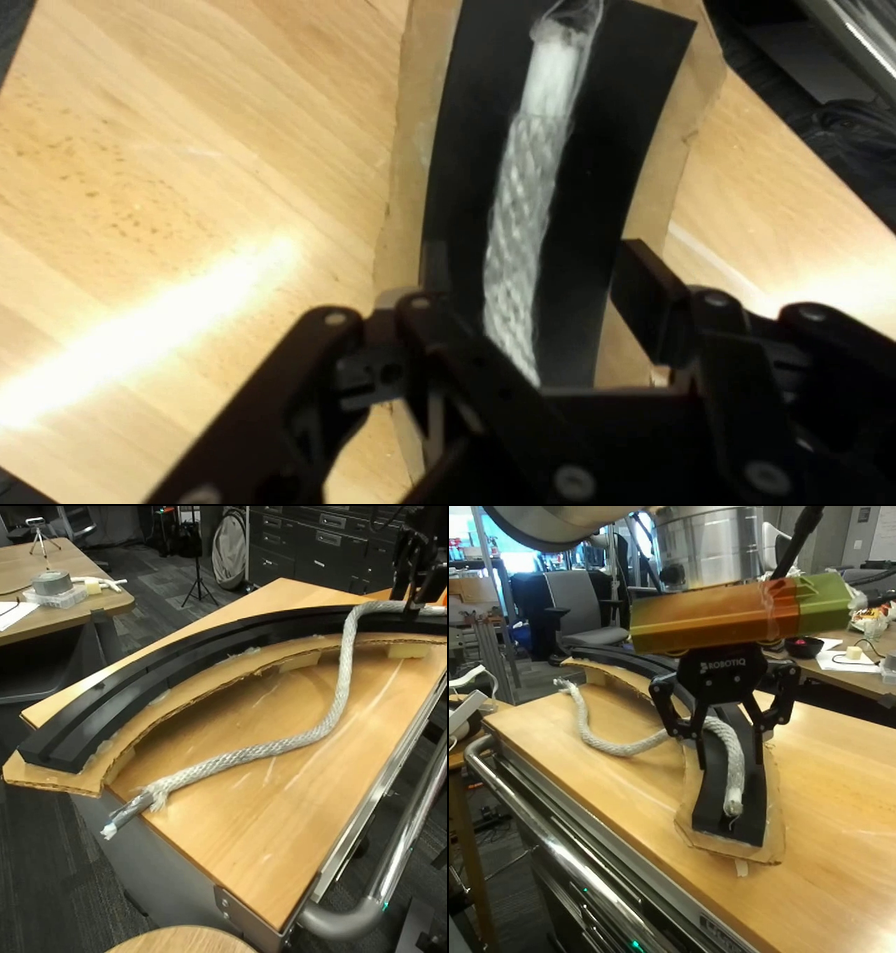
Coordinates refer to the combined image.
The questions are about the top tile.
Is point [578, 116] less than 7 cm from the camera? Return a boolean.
False
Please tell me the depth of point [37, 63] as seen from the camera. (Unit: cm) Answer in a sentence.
In this image, the depth of point [37, 63] is roughly 25 cm.
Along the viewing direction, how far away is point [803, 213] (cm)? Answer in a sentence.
The camera is separated from point [803, 213] by 22 cm.
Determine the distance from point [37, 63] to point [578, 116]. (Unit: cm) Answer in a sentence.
A string stretched from point [37, 63] to point [578, 116] would measure 26 cm.
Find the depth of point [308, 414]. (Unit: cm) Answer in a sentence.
The distance between the lens and point [308, 414] is 9 cm.
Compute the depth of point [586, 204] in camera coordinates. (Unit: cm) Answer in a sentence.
Looking through the camera, point [586, 204] is about 17 cm away.
